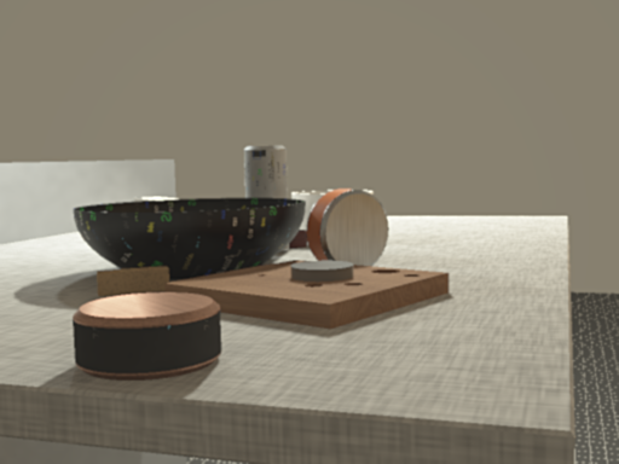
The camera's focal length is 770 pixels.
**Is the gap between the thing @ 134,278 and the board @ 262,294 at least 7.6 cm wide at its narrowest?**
No

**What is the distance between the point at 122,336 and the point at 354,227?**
Roughly 39.8 cm

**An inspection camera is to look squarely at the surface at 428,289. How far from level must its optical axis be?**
Roughly 0 degrees

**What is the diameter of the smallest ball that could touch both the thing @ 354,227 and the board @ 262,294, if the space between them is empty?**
Roughly 1.9 cm

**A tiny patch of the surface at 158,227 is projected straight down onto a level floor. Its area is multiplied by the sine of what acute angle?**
Roughly 12 degrees

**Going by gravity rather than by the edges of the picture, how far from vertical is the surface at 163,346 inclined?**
Roughly 0 degrees

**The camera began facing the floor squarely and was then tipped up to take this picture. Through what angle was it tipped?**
Roughly 84 degrees

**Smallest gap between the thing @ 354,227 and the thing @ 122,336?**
Roughly 28.6 cm

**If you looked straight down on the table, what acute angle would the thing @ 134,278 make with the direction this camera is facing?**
Roughly 72 degrees

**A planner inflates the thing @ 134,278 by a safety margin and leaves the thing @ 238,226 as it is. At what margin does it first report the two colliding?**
Roughly 2.1 cm

